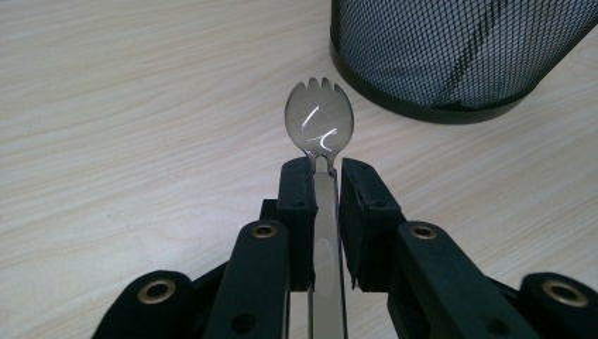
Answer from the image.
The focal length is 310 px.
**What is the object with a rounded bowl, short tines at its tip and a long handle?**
a spork

**Who's farther from the camera here, the metal spork at x=320, y=127 or the point at x=476, y=182?**
My answer is the point at x=476, y=182.

**how far is it the point at x=511, y=130 to the metal spork at x=320, y=127**
About 20.9 centimetres.

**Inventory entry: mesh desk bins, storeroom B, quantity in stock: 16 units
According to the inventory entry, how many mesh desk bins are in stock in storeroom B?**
There are 16 units of mesh desk bins in stock in storeroom B.

**How far from the camera would you say the point at x=554, y=219 is?**
Maybe 20.5 centimetres.

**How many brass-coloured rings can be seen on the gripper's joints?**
There are four brass-coloured rings on the gripper's joints.

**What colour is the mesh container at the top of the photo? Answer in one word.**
Black

